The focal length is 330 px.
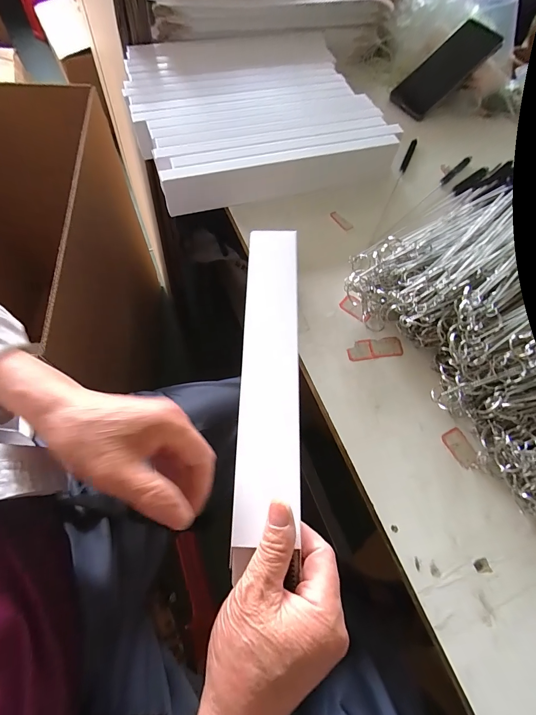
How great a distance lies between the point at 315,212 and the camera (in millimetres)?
450

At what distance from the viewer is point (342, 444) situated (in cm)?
31.7

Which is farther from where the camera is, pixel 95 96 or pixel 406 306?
pixel 95 96

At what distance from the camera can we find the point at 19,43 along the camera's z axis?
1.818 m

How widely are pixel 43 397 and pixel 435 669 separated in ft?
3.396

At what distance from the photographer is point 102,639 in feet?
0.886

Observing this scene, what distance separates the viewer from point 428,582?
0.270 m

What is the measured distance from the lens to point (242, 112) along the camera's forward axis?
0.425 meters

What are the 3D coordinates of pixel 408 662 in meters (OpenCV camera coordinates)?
(0.331, 0.719, 0.784)

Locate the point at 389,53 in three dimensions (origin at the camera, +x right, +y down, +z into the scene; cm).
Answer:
(21.4, -53.6, 58.7)

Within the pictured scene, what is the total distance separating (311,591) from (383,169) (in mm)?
469

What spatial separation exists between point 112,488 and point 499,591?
313 millimetres

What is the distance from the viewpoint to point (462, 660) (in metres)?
0.249

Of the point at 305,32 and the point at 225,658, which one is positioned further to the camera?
the point at 305,32

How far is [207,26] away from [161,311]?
815 mm

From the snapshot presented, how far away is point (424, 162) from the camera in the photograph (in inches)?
18.99

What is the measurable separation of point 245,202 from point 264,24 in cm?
31.9

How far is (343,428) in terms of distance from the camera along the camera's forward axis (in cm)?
31.9

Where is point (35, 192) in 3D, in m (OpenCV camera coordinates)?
(-0.635, -0.450, 0.908)

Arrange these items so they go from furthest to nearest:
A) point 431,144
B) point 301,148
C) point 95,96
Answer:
point 95,96 → point 431,144 → point 301,148

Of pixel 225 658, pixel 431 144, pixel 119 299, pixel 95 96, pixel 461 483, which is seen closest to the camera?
pixel 225 658

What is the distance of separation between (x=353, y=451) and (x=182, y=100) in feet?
1.580

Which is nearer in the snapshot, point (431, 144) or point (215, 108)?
point (215, 108)
